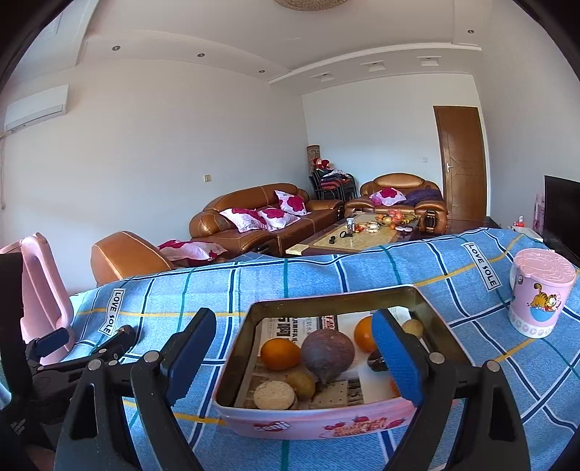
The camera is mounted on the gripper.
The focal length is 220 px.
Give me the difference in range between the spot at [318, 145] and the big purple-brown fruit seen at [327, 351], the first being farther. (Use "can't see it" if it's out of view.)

The additional distance from the camera to the spot at [318, 145], beyond the big purple-brown fruit seen at [327, 351], is 407.6 cm.

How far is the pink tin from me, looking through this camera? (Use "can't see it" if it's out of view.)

The estimated depth of the pink tin from the camera is 11.7 cm.

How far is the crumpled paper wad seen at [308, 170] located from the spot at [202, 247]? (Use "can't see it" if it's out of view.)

can't see it

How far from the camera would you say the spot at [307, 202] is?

Relative to the camera, the spot at [307, 202] sits at a depth of 353.9 cm.

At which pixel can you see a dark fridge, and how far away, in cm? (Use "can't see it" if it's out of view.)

can't see it

